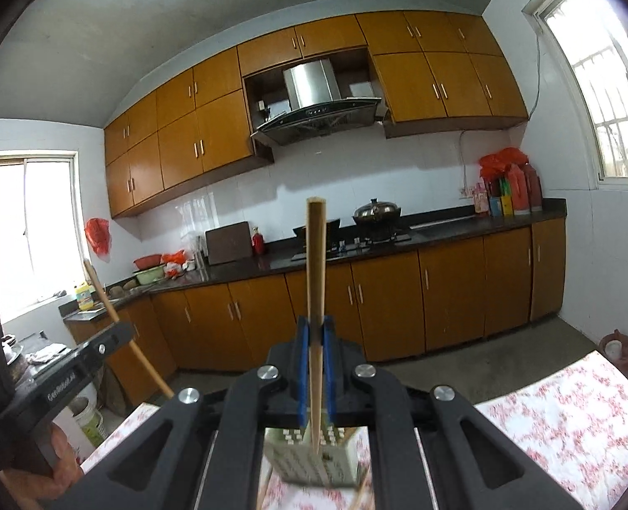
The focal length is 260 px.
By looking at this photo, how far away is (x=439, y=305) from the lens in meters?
1.339

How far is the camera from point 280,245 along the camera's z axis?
1.999 m

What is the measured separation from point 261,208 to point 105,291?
1.576 metres

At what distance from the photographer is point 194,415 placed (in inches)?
2.18

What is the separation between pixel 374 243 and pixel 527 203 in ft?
3.831

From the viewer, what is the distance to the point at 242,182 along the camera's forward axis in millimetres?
1981

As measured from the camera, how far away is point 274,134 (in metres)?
1.554

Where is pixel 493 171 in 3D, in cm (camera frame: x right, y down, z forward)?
(131.9, -62.5, 146.4)

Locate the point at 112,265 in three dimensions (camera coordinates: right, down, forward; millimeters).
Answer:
(-1876, 90, 1834)

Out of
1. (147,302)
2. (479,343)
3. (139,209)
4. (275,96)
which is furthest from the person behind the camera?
(139,209)

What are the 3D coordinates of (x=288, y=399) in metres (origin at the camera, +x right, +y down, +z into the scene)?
(-0.008, 0.044, 0.069)

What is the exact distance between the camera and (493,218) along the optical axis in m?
1.436

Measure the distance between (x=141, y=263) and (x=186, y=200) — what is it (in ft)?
2.340

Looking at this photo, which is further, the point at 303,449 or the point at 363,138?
the point at 363,138

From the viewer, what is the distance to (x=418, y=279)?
52.34 inches

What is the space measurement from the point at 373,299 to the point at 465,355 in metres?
0.735

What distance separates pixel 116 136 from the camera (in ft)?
5.565

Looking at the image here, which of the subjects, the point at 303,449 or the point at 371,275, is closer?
the point at 303,449

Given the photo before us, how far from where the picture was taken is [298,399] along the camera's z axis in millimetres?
69

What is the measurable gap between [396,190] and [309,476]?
6.001 ft

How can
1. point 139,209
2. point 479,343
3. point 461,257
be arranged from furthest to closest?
point 139,209
point 479,343
point 461,257

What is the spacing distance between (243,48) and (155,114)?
0.899m

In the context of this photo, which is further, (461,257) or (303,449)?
(461,257)
